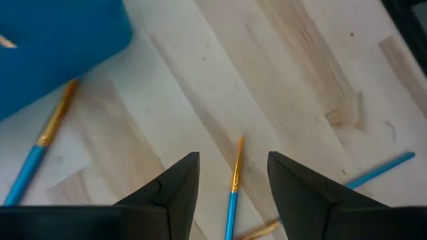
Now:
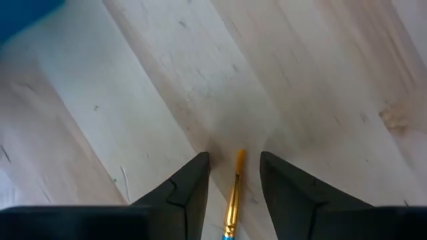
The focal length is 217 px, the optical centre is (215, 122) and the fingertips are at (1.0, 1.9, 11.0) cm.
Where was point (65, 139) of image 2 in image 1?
[127, 132]
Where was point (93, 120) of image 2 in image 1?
[146, 119]
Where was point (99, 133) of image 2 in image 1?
[149, 127]
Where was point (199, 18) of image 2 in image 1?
[214, 56]
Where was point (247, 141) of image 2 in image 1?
[245, 132]
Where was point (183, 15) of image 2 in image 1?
[204, 54]
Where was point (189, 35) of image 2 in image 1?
[208, 66]
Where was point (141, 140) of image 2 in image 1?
[177, 132]
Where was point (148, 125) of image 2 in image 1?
[181, 122]
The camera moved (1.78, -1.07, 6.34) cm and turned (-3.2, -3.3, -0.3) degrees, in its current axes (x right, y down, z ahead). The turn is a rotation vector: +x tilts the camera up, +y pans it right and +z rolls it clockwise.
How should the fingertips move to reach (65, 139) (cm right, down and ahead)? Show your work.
Same point in image 1: (127, 132)
Lens distortion: small
Without the rotation = (127, 132) rotated by (3.2, 3.3, 0.3) degrees = (141, 119)
Shift in x = 141 - 65 = 76 px
Pixels from centre = 141 - 215 = -74 px
Depth = (focal length * move right - pixels from centre * move ahead) / shift = (217 * 1.78 - (-74) * 6.34) / 76 = (386.26 - (-469.16)) / 76 = 855.42 / 76 = 11.3 cm
Right of the camera = (x - centre x) * depth / focal length = (65 - 215) * 11.3 / 217 = -7.8 cm
Down from the camera = (y - centre y) * depth / focal length = (139 - 122) * 11.3 / 217 = 0.9 cm
From the fingertips = (right, down, depth) - fingertips = (-7.8, 0.9, 11.3) - (1.0, 1.9, 11.0) = (-8.8, -1.0, 0.3) cm
Between the fingers? no
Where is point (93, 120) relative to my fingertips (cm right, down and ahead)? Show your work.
Same point in image 1: (146, 119)
Lens distortion: small
Without the rotation = (146, 119) rotated by (3.2, 3.3, 0.3) degrees = (159, 107)
Shift in x = 159 - 93 = 66 px
Pixels from centre = 159 - 215 = -56 px
Depth = (focal length * move right - pixels from centre * move ahead) / shift = (217 * 1.78 - (-56) * 6.34) / 66 = (386.26 - (-355.04)) / 66 = 741.3 / 66 = 11.2 cm
Right of the camera = (x - centre x) * depth / focal length = (93 - 215) * 11.2 / 217 = -6.3 cm
Down from the camera = (y - centre y) * depth / focal length = (120 - 122) * 11.2 / 217 = -0.1 cm
From the fingertips = (right, down, depth) - fingertips = (-6.3, -0.1, 11.2) - (1.0, 1.9, 11.0) = (-7.3, -2.0, 0.2) cm
Between the fingers? no
